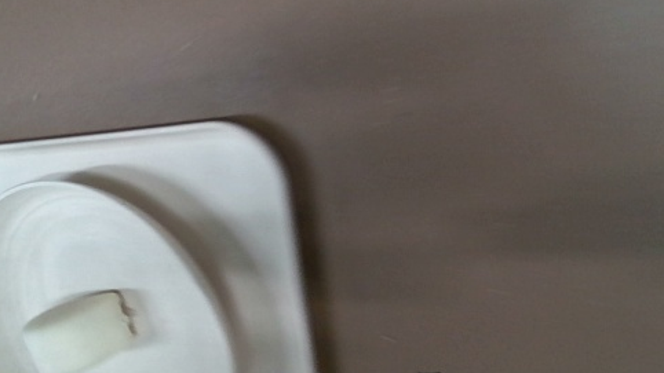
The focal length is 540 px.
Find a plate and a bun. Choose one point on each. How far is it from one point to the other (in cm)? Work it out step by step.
Plate: at (7, 227), depth ≈ 35.7 cm
Bun: at (79, 333), depth ≈ 32.9 cm
Difference in the image plane ≈ 8.8 cm
Depth difference = 35.7 - 32.9 = 2.8 cm
Straight-line distance = √(difference in the image plane² + depth difference²) = √(8.8² + 2.8²) = 9.2 cm
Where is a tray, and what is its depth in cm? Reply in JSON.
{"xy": [266, 182], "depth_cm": 26.7}
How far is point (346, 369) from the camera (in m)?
0.283
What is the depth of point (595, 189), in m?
0.209
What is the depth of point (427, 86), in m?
0.224
